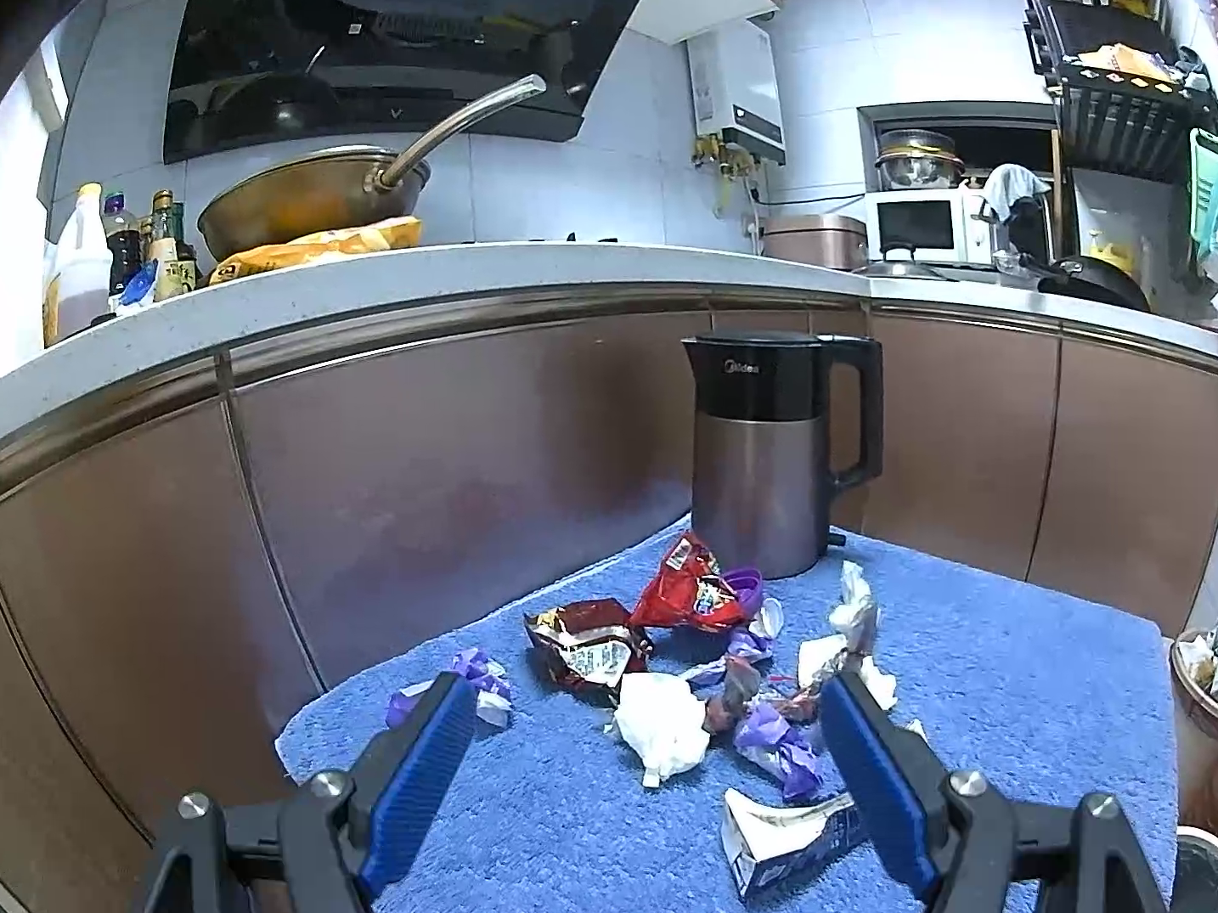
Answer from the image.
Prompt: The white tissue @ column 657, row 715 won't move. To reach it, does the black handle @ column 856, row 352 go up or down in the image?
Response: down

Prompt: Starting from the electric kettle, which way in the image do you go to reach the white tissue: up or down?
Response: down

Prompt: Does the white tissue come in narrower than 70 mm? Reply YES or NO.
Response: YES

